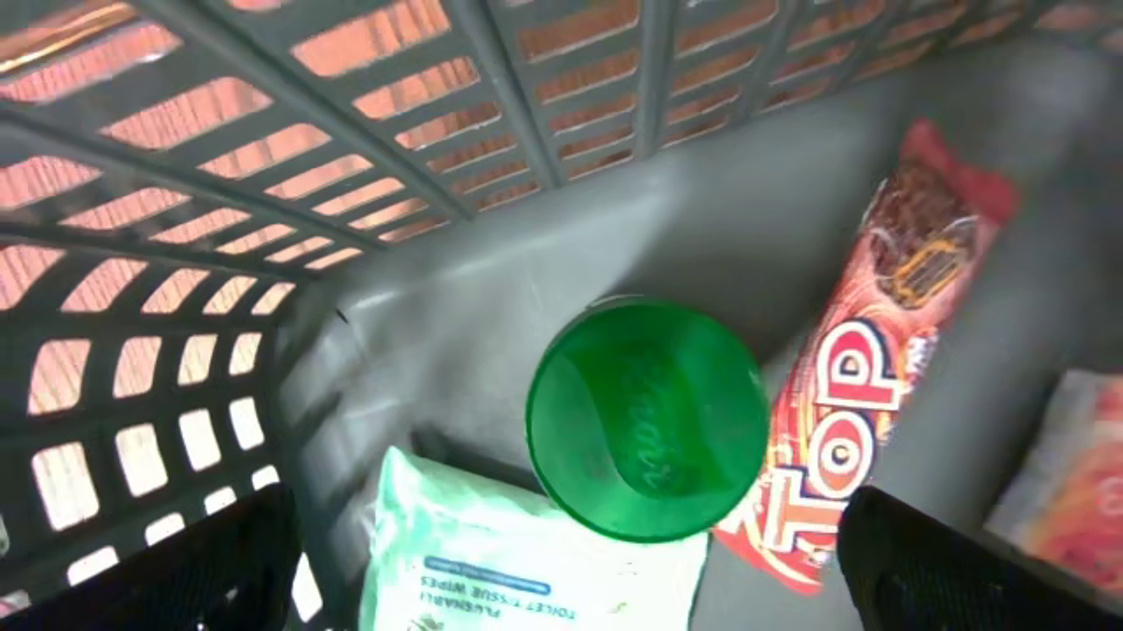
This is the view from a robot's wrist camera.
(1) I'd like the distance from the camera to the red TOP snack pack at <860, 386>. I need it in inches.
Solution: 8.3 in.
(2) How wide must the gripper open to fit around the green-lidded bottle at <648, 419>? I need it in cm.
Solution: 6.4 cm.
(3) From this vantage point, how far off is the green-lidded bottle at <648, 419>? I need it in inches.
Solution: 5.9 in.
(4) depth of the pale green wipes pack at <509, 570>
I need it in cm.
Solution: 21.8 cm.
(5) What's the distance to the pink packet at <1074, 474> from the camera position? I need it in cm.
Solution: 20.2 cm.
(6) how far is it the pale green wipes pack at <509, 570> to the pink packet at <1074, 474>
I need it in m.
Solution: 0.208 m.
